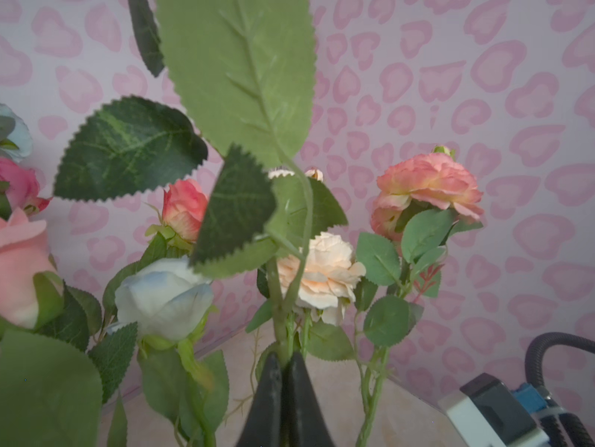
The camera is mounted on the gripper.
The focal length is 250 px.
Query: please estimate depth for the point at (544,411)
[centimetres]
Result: 18.3 centimetres
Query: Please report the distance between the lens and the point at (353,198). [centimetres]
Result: 64.9 centimetres
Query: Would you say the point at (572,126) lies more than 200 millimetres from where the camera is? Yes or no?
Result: Yes
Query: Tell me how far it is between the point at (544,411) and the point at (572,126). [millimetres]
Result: 419 millimetres
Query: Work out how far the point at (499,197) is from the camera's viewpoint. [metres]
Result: 0.471 metres
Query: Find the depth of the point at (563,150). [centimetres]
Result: 41.5 centimetres
